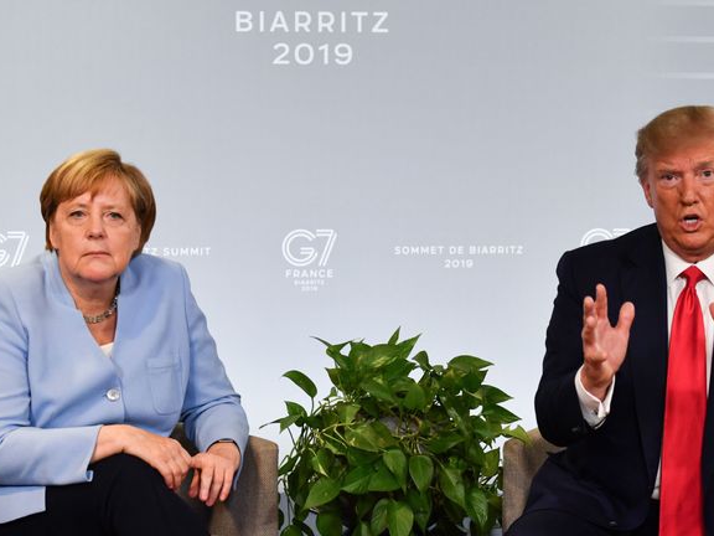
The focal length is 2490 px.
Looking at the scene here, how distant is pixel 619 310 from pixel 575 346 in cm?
12

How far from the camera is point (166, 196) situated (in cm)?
867

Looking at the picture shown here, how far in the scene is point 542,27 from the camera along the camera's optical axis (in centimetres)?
866

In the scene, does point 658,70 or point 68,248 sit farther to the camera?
point 658,70

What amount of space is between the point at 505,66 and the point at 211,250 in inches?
47.7

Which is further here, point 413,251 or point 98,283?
point 413,251

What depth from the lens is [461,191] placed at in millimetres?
8745

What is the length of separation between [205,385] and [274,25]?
287 cm

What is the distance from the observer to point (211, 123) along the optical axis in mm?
8658

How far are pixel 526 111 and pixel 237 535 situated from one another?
3424mm

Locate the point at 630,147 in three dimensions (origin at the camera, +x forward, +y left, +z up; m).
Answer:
(8.83, -0.97, 0.43)

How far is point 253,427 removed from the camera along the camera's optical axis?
349 inches

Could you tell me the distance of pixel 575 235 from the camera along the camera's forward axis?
889 cm

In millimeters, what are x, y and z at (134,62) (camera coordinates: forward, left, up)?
(8584, 765, 705)

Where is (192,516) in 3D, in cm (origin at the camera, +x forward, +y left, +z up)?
(514, 34, -51)

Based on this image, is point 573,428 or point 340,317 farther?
point 340,317

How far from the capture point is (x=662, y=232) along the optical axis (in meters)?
5.45

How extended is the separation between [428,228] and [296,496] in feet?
9.30

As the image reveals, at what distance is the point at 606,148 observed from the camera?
8814 millimetres

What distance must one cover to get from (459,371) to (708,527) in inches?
41.1

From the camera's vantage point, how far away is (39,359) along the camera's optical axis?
213 inches
